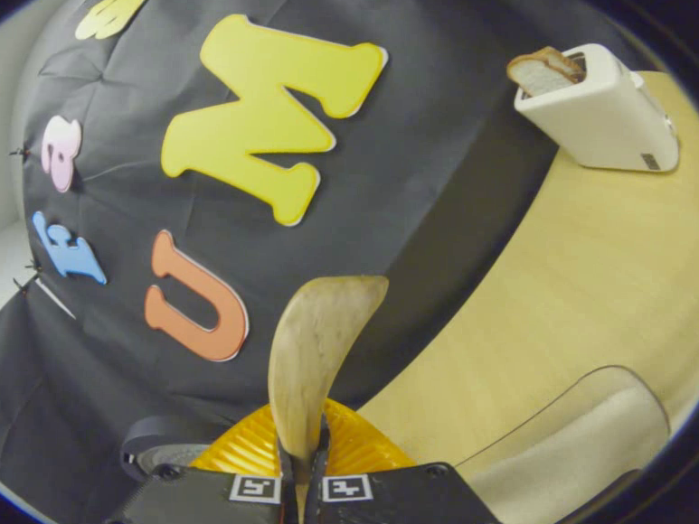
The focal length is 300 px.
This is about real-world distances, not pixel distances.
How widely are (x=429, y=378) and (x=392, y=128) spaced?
19.36 inches

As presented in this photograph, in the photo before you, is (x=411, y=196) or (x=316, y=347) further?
(x=411, y=196)

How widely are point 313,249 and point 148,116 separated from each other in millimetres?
429

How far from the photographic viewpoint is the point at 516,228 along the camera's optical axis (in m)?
0.50

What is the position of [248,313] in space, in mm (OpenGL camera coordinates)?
(-208, -121, -585)

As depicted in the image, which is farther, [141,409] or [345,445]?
[141,409]

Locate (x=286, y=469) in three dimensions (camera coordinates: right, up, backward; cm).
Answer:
(-1.7, -7.4, -7.1)

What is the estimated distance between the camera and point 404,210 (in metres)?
0.47

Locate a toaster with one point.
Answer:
(597, 114)

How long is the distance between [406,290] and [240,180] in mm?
365

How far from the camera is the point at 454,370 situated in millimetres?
469

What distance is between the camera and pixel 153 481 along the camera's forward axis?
0.04 metres

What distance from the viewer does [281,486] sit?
57 mm

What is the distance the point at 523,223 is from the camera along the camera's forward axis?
49.0cm

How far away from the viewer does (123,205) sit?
49.4cm

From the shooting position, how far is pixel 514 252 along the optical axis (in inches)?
19.13

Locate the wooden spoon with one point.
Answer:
(316,344)

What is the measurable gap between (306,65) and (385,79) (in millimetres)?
117

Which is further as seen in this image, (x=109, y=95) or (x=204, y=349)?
(x=204, y=349)
